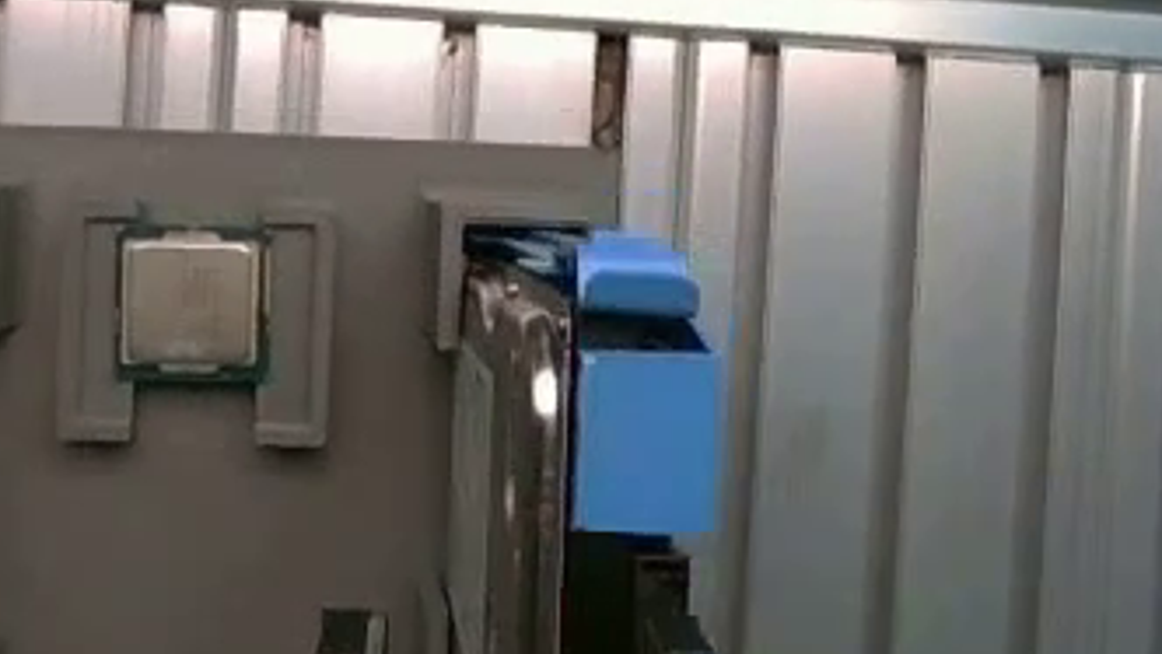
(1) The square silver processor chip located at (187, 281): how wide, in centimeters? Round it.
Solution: 3 centimeters
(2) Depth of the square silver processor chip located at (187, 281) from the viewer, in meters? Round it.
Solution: 0.33 meters
